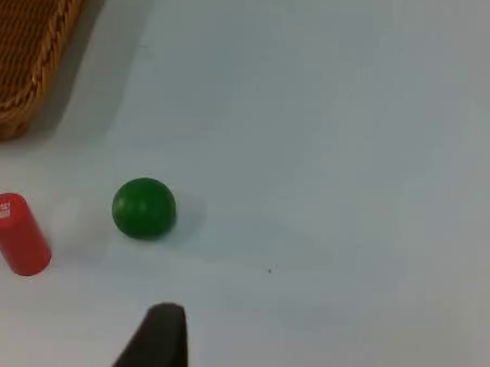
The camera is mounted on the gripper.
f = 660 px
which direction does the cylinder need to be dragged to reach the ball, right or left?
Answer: right
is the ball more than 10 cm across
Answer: no
